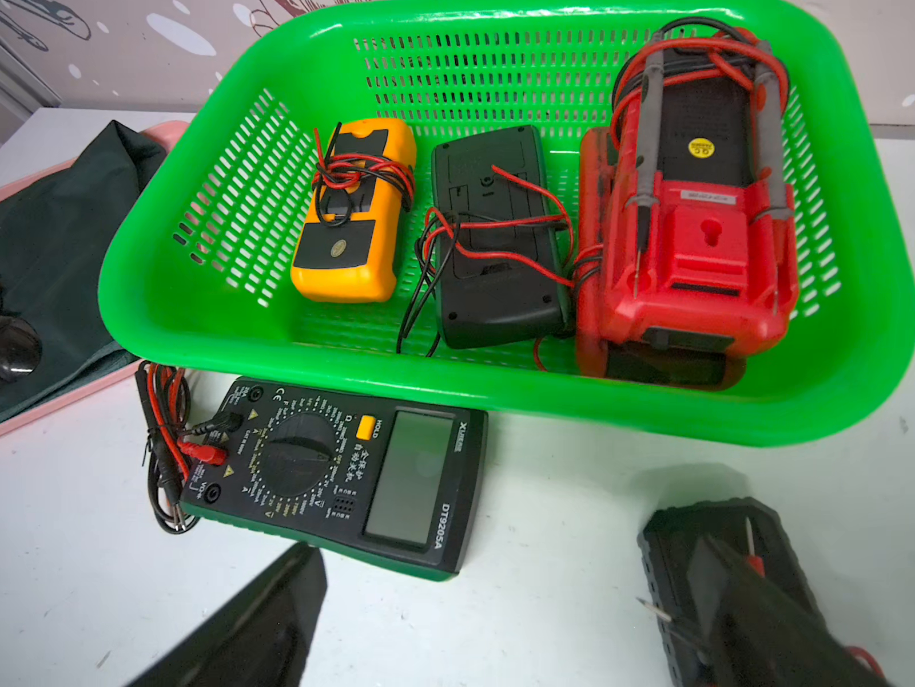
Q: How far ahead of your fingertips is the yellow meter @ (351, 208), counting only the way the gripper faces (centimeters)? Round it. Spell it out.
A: twenty-two centimetres
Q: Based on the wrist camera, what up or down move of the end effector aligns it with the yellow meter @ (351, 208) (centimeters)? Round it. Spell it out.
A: up four centimetres
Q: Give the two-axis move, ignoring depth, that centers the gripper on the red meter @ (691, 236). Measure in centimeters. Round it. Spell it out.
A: right eight centimetres, then up five centimetres
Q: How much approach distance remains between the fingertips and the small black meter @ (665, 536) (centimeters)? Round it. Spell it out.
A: six centimetres
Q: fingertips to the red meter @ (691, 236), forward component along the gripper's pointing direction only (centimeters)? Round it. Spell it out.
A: eleven centimetres
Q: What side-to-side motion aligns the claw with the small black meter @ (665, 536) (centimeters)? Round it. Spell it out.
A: right eight centimetres
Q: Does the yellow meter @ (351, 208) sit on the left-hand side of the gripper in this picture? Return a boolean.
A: true
